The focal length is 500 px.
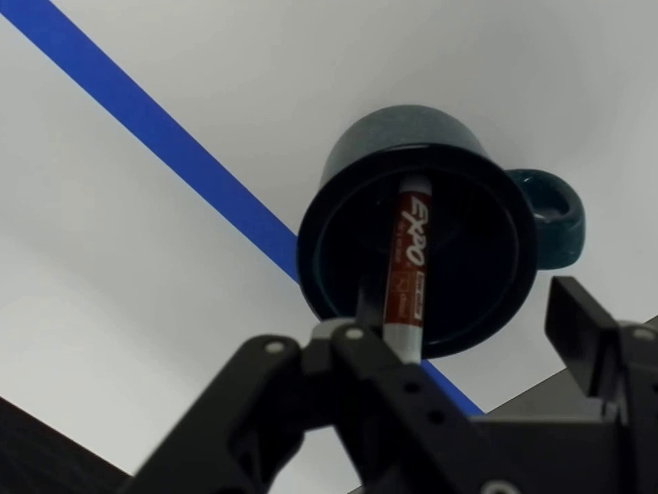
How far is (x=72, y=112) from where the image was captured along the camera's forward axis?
28.3 centimetres

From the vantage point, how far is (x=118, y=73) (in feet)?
0.888

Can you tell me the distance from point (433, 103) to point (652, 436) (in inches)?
8.42

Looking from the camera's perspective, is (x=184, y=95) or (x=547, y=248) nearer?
(x=547, y=248)

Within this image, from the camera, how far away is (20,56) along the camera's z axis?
27.2 centimetres

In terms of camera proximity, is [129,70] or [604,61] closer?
[604,61]

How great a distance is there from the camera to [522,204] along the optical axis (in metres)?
0.194

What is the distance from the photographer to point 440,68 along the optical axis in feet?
0.832

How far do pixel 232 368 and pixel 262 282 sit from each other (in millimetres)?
215

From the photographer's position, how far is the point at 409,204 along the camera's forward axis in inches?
9.23

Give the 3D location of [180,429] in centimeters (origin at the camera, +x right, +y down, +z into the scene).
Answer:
(-2.6, 3.3, 9.3)

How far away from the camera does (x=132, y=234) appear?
1.039 feet

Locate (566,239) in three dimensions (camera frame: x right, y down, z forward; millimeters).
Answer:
(105, -3, 214)

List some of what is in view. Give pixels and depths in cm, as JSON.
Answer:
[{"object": "marker", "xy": [407, 253], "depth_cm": 22.7}]

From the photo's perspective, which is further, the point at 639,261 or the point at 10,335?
the point at 10,335

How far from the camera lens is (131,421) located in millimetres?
395

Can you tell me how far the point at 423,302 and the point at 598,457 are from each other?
14.1 cm

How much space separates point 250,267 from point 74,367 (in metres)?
0.158
